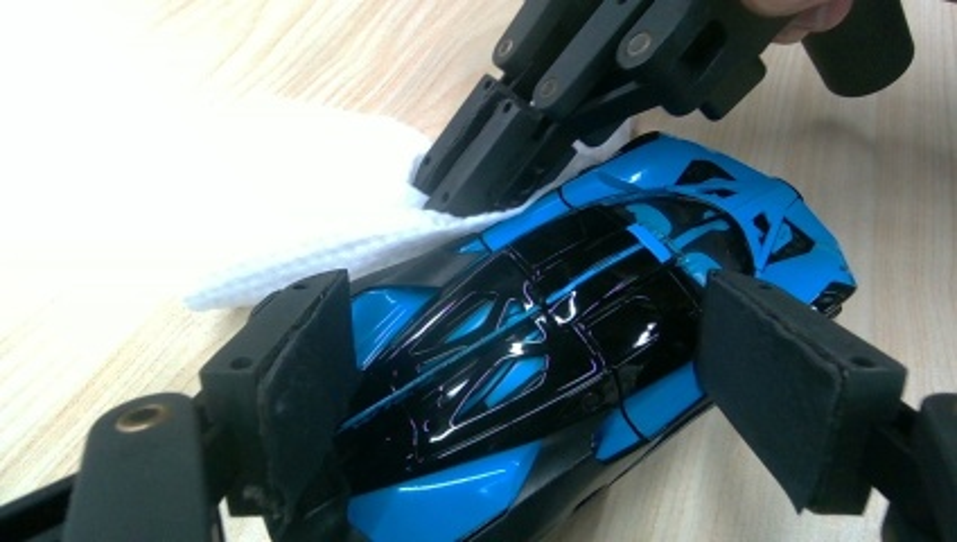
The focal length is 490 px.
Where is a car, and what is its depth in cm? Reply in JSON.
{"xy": [527, 330], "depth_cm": 9.3}
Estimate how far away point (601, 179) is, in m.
0.123
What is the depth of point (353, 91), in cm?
18.9
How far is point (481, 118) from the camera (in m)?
0.119
